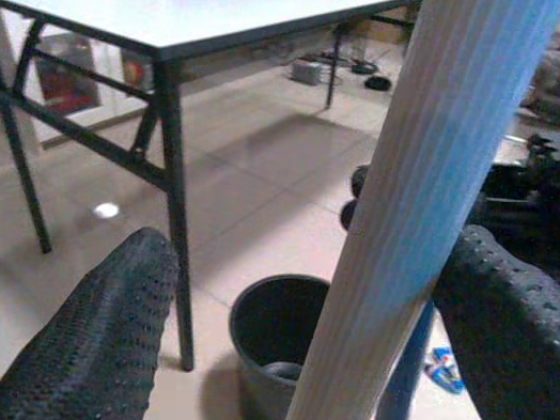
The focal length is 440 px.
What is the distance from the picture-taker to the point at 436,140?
2.89 inches

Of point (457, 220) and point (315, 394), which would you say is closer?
point (457, 220)

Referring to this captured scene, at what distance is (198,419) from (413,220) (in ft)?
3.007

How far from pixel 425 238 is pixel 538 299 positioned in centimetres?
2.0

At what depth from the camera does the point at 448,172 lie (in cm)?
7.5

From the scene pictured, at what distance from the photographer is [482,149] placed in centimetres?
7.3

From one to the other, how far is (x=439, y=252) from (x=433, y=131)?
2.4 centimetres

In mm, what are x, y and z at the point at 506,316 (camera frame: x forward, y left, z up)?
(72, -37, -18)

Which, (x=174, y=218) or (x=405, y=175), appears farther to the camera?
(x=174, y=218)

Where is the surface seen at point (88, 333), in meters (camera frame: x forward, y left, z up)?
(0.063, 0.029, -0.019)

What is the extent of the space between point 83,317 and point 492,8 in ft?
0.252

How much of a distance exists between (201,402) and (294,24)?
766mm

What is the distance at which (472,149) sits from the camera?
7.2cm

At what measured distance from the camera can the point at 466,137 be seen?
2.82 inches

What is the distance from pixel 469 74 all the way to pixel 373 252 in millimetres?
37

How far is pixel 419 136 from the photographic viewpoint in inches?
2.94

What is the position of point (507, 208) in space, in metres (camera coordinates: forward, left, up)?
(0.177, -0.092, 0.000)

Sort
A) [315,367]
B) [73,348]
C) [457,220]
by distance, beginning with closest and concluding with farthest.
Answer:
[73,348]
[457,220]
[315,367]

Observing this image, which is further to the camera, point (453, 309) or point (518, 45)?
point (453, 309)

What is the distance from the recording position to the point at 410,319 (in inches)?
3.58

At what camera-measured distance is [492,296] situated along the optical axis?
0.246 ft

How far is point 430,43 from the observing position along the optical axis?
7.0cm

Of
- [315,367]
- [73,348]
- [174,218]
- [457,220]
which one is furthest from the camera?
[174,218]
